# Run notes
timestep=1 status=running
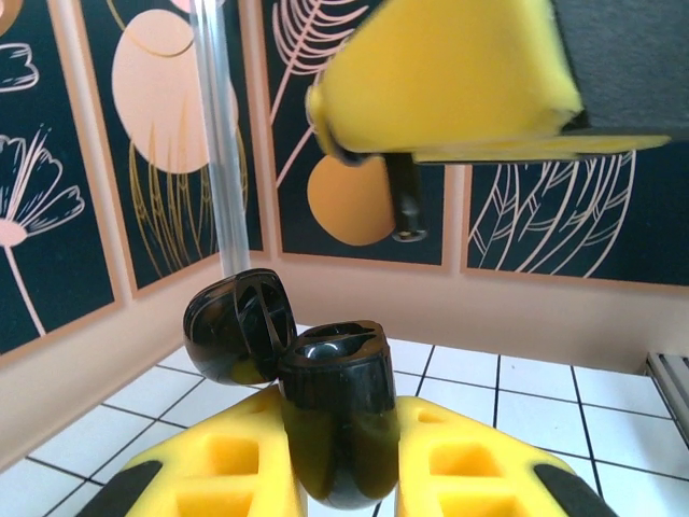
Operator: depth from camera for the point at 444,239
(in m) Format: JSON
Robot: {"estimate_m": 0.713}
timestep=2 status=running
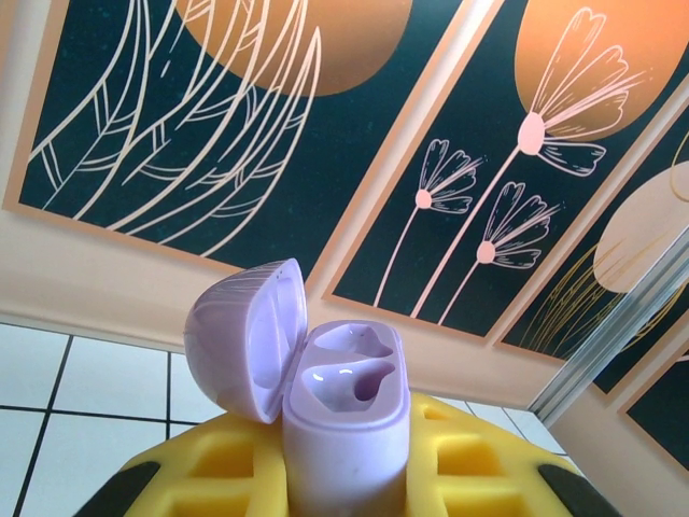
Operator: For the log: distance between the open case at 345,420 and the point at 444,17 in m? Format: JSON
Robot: {"estimate_m": 0.468}
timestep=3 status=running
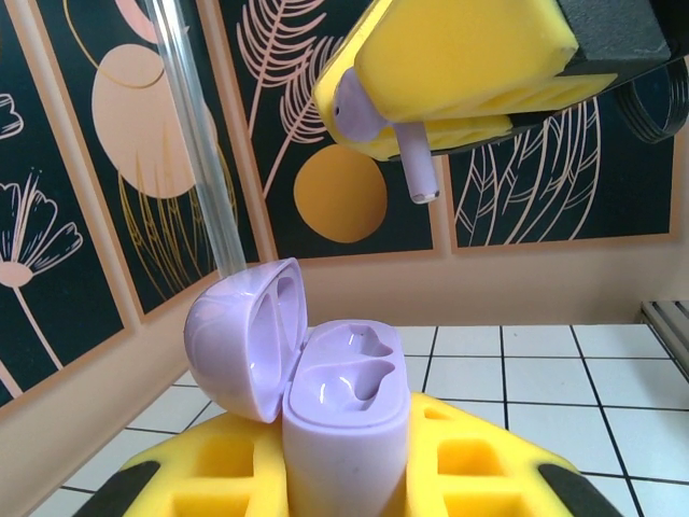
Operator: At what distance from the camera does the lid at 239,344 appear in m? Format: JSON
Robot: {"estimate_m": 0.064}
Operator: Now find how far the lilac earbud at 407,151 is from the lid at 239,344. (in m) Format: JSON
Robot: {"estimate_m": 0.053}
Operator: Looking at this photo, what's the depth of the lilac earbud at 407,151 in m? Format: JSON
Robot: {"estimate_m": 0.090}
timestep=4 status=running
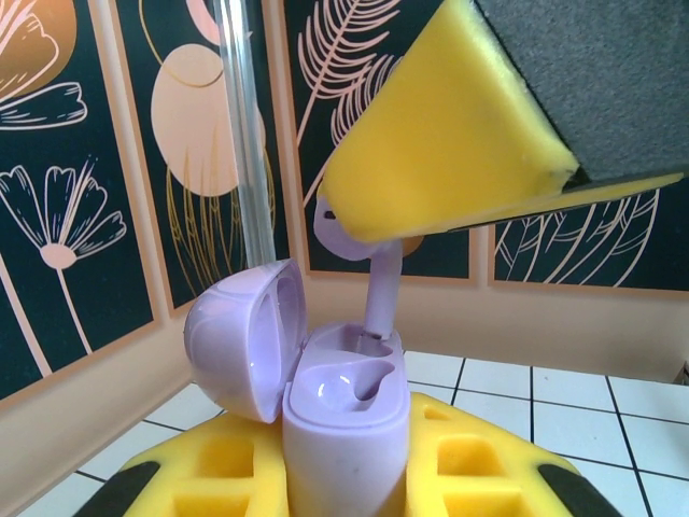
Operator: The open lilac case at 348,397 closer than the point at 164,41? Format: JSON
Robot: {"estimate": true}
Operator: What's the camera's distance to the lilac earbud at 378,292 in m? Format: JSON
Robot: {"estimate_m": 0.084}
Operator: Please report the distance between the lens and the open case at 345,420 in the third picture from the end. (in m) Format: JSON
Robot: {"estimate_m": 0.060}
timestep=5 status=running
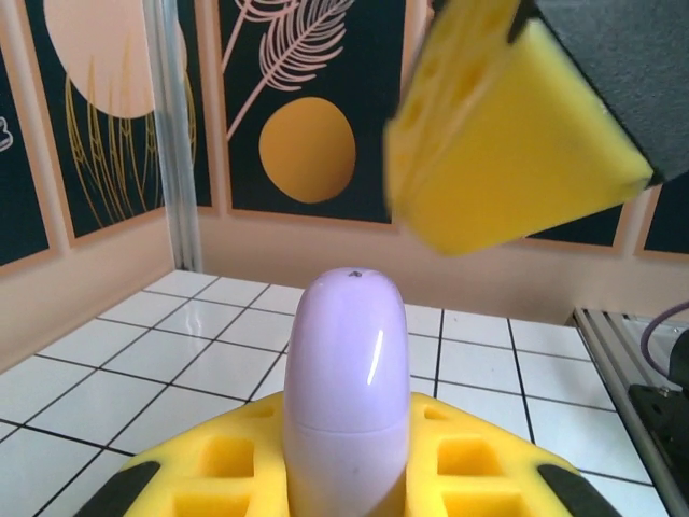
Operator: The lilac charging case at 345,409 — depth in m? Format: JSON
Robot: {"estimate_m": 0.060}
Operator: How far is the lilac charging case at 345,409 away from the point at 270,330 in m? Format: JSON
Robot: {"estimate_m": 0.568}
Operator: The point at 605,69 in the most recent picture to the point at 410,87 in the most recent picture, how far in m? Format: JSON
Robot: {"estimate_m": 0.052}
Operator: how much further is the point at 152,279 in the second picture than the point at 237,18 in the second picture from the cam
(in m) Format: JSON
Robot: {"estimate_m": 0.101}
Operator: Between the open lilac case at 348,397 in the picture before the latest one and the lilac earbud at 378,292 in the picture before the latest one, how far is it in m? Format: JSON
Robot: {"estimate_m": 0.023}
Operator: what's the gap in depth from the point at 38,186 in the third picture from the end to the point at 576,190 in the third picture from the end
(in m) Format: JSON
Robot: {"estimate_m": 0.117}
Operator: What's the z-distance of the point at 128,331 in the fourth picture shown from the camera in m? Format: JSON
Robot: {"estimate_m": 0.605}
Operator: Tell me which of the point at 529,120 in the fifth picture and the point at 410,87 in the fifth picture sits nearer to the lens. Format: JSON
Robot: {"estimate": "point at 529,120 in the fifth picture"}
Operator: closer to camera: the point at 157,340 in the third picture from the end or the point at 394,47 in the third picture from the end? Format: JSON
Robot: {"estimate": "point at 394,47 in the third picture from the end"}
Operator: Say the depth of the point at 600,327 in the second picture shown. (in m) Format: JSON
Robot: {"estimate_m": 0.812}
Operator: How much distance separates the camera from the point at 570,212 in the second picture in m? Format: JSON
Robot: {"estimate_m": 0.630}
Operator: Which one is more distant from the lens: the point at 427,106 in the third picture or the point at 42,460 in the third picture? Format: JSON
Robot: {"estimate": "point at 42,460 in the third picture"}
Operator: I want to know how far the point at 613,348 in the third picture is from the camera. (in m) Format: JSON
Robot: {"estimate_m": 0.569}
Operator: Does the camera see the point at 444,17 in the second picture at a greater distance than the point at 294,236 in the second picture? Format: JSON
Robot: {"estimate": false}
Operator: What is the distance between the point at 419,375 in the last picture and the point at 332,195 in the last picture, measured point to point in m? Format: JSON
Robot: {"estimate_m": 0.363}
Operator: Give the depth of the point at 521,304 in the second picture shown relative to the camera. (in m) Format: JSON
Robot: {"estimate_m": 0.704}
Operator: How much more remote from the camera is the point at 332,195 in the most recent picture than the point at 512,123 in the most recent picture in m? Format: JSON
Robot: {"estimate_m": 0.688}
